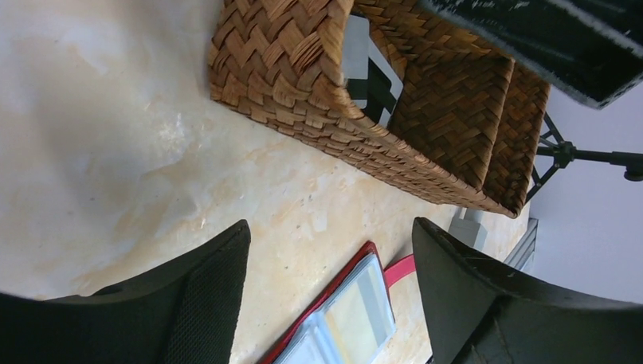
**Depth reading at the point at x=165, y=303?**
0.074 m.

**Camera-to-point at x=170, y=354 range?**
0.077 m.

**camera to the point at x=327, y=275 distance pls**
0.242 m.

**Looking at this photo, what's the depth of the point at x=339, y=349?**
0.251 m.

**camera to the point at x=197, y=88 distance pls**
0.154 m.

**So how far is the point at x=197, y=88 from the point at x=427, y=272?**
0.123 m.

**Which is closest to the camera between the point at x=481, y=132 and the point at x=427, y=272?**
The point at x=427, y=272.

